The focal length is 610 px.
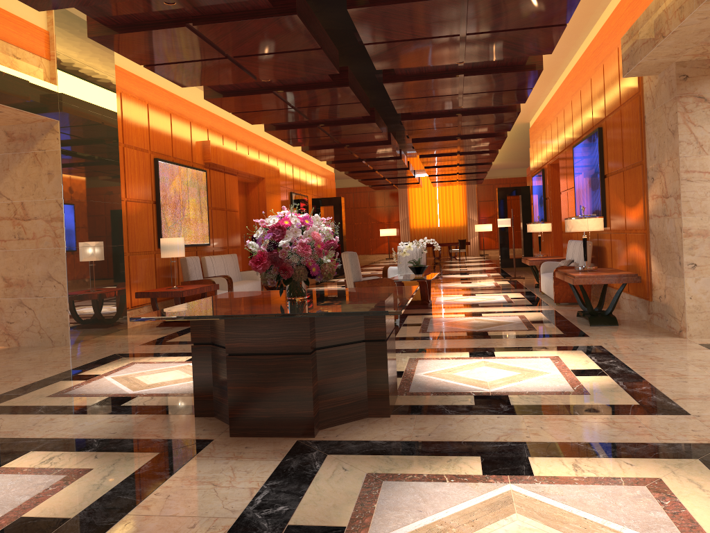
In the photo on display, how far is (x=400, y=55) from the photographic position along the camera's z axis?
7.30 m

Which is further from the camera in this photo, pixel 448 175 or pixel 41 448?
pixel 448 175

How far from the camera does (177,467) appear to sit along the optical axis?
3.20 m

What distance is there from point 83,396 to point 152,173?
18.4ft

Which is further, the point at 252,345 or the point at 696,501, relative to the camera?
the point at 252,345

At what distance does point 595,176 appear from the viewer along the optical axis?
30.3 feet

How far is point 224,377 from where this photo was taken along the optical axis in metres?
3.92

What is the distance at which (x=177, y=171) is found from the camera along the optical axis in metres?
10.6

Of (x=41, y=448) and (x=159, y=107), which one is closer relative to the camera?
(x=41, y=448)

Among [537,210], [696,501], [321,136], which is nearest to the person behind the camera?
[696,501]

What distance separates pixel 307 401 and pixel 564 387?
1.99m

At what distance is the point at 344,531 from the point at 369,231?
29066mm

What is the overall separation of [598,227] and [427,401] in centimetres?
421

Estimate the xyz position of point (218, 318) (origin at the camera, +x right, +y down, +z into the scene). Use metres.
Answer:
(-0.78, 0.43, 3.50)

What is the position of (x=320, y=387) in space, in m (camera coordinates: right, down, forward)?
(-0.21, 0.88, 3.72)

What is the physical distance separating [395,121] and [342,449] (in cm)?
1364

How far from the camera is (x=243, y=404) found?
11.9ft

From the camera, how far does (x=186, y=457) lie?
3.34m

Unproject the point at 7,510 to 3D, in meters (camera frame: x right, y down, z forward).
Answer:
(-1.56, 1.21, 2.76)

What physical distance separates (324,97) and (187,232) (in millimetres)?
3615

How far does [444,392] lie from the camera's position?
176 inches

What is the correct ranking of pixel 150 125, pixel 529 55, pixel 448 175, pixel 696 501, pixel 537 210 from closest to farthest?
pixel 696 501, pixel 529 55, pixel 150 125, pixel 537 210, pixel 448 175

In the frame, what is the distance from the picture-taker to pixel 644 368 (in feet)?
16.2
